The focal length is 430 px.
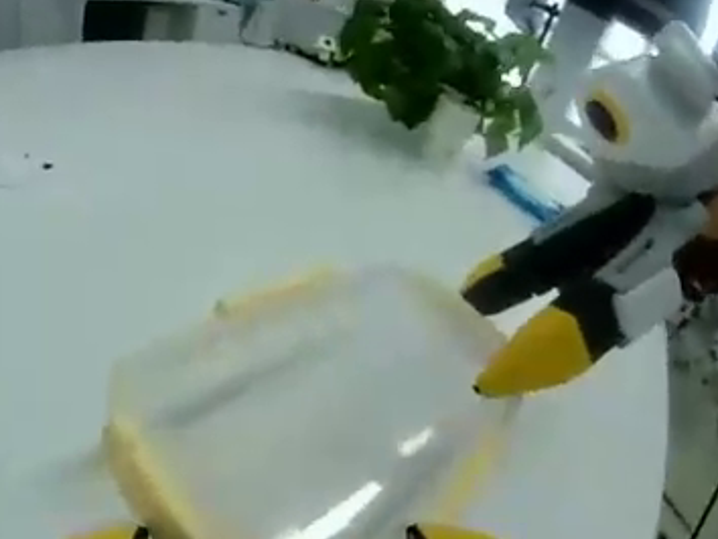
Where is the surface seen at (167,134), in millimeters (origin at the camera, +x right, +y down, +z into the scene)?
(-204, -156, 428)

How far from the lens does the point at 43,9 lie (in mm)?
610

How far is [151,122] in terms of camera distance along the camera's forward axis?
1.454 ft

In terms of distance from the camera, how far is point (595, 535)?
0.231 m

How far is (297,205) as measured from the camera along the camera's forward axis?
1.307 feet

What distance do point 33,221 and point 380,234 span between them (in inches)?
12.02

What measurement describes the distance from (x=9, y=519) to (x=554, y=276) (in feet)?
0.970

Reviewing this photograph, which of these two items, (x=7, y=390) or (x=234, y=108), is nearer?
(x=7, y=390)

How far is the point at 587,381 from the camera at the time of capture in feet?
1.243

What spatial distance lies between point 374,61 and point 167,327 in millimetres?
601

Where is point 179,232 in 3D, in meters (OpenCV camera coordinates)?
(-0.132, -0.030, 0.300)

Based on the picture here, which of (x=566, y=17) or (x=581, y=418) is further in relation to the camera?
(x=566, y=17)

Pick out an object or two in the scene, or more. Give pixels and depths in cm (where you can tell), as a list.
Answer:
- potted plant [431,45]: 57.9 cm
- clear plastic food container [299,432]

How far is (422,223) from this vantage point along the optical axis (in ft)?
1.582

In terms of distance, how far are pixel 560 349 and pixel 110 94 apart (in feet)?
1.949

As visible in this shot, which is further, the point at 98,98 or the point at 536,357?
the point at 98,98

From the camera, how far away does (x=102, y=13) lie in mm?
2494

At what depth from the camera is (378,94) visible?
71.4 centimetres
